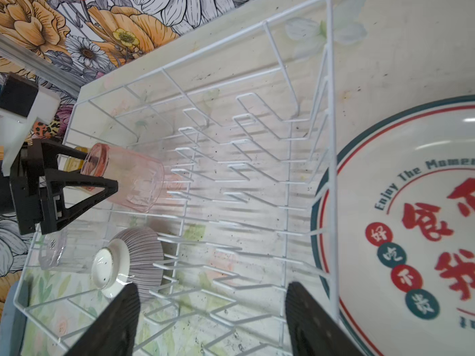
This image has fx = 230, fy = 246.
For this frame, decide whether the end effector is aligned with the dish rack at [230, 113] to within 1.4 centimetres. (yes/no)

no

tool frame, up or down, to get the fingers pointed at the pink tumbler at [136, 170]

down

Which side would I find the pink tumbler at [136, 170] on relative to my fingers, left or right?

left

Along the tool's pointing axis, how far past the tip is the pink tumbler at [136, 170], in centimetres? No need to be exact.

22 centimetres

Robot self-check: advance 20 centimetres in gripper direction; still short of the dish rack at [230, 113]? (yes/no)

yes

